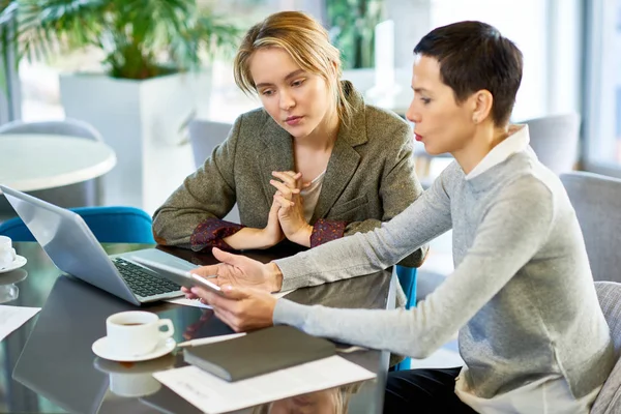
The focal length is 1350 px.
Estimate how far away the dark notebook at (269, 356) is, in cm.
210.9
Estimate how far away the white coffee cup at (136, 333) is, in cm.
213.1
